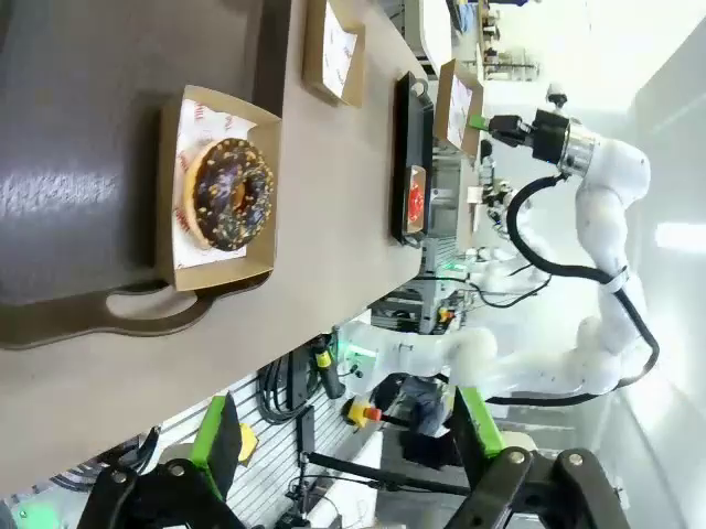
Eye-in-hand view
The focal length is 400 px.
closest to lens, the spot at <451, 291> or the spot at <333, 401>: the spot at <333, 401>
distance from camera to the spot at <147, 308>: 26.9cm
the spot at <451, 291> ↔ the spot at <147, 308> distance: 258.5cm
